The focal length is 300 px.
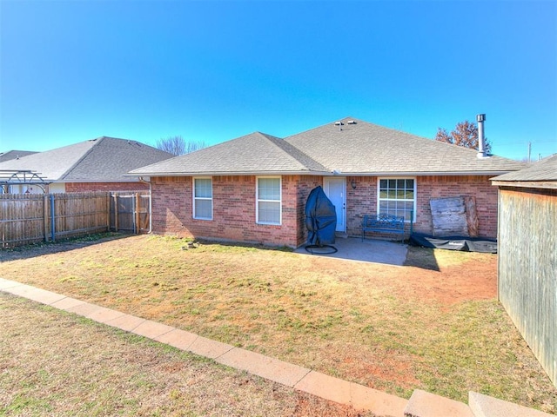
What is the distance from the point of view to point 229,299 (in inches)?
229

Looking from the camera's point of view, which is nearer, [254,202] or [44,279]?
[44,279]

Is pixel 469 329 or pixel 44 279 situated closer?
pixel 469 329

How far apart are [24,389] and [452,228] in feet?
38.9

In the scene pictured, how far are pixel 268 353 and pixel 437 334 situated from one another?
8.09ft

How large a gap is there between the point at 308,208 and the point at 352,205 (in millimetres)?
2847

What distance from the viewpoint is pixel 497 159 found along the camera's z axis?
10969 millimetres

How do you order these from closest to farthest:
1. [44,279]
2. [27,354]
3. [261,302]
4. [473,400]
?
[473,400] → [27,354] → [261,302] → [44,279]

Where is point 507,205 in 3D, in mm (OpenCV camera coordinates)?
(3975, -53, 5285)

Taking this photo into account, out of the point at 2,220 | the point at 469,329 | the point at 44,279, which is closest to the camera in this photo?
the point at 469,329

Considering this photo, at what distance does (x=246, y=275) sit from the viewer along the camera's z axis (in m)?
7.38

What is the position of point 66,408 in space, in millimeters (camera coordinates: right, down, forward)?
(-1925, 1822, 2770)

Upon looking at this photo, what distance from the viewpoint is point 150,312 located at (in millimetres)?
5137

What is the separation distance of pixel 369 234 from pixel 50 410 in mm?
11153

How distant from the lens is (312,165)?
11.5 meters

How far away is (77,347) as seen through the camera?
390 cm

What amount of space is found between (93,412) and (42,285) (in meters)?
5.18

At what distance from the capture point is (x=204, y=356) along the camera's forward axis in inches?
146

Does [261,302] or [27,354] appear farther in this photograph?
[261,302]

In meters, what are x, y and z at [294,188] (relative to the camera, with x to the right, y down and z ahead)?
(0.54, -0.69, 10.31)

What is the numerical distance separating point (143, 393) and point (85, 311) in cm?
287

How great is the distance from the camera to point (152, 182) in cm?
1308

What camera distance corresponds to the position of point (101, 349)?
12.7 ft
